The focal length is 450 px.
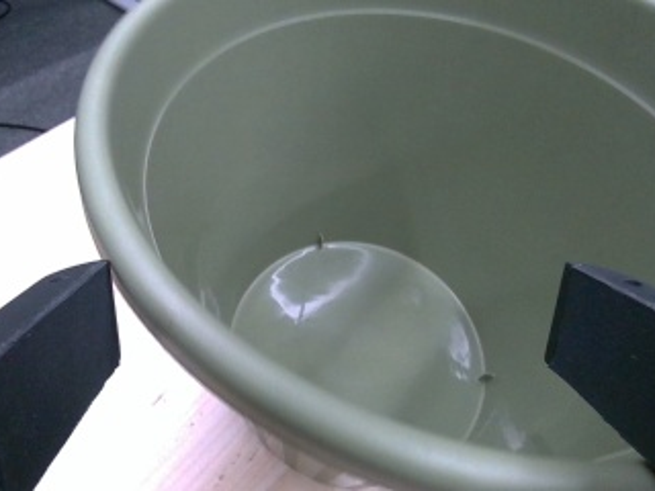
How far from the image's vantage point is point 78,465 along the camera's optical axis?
0.234 meters

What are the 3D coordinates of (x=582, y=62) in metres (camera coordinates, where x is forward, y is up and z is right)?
(0.196, 0.078, 0.108)

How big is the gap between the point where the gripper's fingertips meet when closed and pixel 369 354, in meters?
0.128

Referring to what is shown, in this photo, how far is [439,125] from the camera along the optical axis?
22.7cm

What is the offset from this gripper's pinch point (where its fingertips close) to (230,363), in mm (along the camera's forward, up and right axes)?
(-36, -13, -18)

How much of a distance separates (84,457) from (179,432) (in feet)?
0.172

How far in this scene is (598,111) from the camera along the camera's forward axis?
0.198m

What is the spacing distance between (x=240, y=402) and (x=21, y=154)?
0.396 meters

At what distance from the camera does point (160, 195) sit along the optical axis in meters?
0.164

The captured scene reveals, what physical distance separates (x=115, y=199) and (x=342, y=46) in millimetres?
148

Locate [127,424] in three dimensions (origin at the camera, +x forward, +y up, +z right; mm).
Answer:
(250, -105, -117)

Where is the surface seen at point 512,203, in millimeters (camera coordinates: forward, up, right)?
(226, 21, 91)

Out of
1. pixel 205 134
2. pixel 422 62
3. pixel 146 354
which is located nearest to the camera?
pixel 205 134

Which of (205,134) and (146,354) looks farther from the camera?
(146,354)

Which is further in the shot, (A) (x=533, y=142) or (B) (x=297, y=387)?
(A) (x=533, y=142)

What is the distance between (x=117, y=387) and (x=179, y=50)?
0.659ft

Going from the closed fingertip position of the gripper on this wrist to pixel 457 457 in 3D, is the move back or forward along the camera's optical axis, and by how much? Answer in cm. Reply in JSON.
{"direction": "back", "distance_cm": 4.1}

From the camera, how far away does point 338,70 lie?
211mm

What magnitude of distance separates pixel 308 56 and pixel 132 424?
0.223 metres

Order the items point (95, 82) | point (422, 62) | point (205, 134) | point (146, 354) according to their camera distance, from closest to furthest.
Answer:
point (95, 82)
point (205, 134)
point (422, 62)
point (146, 354)

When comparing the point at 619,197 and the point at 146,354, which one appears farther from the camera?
the point at 146,354

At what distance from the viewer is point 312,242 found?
25.1 cm

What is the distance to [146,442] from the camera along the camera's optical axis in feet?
0.804

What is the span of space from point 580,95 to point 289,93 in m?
0.127

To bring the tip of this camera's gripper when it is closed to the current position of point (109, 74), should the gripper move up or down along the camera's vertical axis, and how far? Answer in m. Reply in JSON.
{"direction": "up", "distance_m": 0.057}

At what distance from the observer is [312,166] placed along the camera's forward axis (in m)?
0.229

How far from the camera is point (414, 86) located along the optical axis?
22.0 centimetres
